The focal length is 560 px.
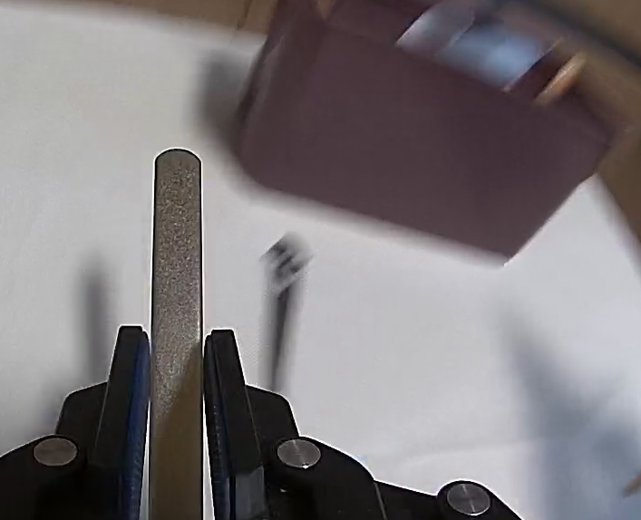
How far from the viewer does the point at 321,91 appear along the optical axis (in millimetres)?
233

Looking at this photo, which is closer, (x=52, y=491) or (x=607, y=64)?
(x=52, y=491)

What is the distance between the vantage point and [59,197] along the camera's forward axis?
22.3 centimetres

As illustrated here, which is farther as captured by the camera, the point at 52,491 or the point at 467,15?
the point at 467,15

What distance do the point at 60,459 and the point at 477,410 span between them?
0.212m

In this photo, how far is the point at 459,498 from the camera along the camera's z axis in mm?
83

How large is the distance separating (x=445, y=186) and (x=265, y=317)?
116mm

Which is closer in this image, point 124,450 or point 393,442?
point 124,450

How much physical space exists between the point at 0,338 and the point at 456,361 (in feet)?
0.661

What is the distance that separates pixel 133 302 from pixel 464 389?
15.6 centimetres

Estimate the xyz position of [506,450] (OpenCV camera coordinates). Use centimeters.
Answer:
(9.1, 8.9, 24.3)

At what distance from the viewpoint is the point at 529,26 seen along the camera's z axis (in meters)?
0.422

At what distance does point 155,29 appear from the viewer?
33.5cm

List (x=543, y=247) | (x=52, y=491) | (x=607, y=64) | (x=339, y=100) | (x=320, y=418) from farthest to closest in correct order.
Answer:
(x=607, y=64) → (x=543, y=247) → (x=339, y=100) → (x=320, y=418) → (x=52, y=491)

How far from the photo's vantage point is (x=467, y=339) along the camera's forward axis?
0.909ft

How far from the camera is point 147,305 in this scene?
0.210 m

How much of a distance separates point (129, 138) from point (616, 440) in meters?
0.320

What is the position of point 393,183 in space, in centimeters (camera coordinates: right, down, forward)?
(3.7, -3.7, 27.7)

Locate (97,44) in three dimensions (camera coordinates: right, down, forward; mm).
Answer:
(-132, -131, 300)

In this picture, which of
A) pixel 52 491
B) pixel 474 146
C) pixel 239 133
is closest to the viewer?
pixel 52 491

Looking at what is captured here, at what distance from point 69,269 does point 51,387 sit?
5.2 cm

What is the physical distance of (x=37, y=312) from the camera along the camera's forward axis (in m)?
0.187

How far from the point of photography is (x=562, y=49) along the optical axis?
1.443 ft
